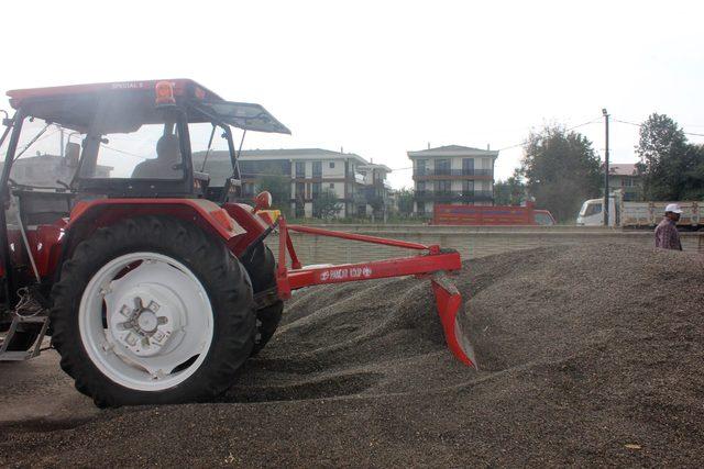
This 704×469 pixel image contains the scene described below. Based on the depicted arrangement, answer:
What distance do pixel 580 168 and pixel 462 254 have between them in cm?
3692

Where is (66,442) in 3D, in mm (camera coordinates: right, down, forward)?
(-1479, 1077, 2914)

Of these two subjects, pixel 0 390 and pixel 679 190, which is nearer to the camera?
pixel 0 390

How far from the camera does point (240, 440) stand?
2.76m

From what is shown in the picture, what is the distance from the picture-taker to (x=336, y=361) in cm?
429

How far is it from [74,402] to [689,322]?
415cm

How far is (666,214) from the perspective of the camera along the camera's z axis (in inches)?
279

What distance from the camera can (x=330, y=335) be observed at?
16.5 ft

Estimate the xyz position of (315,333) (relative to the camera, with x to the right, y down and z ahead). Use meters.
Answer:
(-0.34, 0.92, 5.21)

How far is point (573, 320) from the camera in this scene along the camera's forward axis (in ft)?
13.3

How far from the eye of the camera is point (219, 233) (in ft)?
11.0

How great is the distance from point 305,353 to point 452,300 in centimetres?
144

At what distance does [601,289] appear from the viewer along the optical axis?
4387 millimetres

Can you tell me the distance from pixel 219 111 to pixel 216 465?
8.02 feet

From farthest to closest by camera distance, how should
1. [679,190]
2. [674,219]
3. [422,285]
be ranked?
[679,190] → [674,219] → [422,285]

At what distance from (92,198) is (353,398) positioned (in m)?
2.18

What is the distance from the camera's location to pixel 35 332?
390cm

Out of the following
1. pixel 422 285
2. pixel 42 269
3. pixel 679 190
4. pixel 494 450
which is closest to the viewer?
pixel 494 450

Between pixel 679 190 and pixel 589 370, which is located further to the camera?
pixel 679 190

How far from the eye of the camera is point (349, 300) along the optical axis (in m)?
5.90

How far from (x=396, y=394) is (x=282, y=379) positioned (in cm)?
111

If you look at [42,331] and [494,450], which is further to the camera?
[42,331]

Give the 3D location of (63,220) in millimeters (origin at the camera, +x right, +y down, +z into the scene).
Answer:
(-2086, -103, 4062)
